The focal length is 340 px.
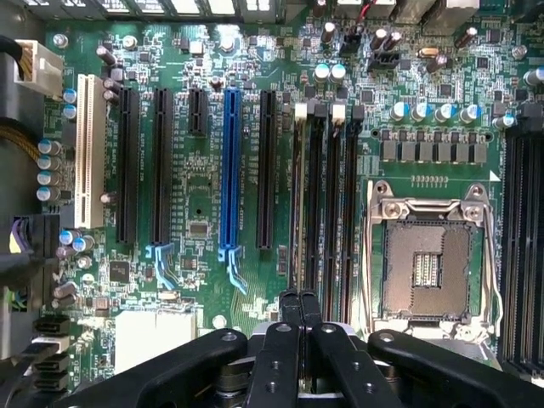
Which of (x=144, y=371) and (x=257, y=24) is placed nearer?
(x=144, y=371)

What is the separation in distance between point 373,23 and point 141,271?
0.665 feet

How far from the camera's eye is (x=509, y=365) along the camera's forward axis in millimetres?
191

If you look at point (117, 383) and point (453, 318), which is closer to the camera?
point (117, 383)

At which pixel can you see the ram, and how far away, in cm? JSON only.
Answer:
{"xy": [297, 204], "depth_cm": 19.7}

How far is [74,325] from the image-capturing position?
203 mm

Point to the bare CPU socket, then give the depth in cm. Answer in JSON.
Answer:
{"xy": [426, 258], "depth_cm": 19.6}

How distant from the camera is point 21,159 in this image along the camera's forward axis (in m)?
0.193

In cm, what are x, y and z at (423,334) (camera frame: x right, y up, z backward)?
(8.9, -7.4, -19.5)

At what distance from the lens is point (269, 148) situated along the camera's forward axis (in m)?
0.193

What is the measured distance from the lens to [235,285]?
184 millimetres

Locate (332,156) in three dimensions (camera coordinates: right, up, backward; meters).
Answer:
(0.036, 0.030, -0.194)

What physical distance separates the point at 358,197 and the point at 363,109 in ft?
0.165

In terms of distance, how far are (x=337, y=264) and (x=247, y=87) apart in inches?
4.60

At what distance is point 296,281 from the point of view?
0.198 m

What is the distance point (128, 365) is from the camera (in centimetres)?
19.5

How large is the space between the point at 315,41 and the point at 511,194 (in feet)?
0.478

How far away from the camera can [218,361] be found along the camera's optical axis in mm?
94
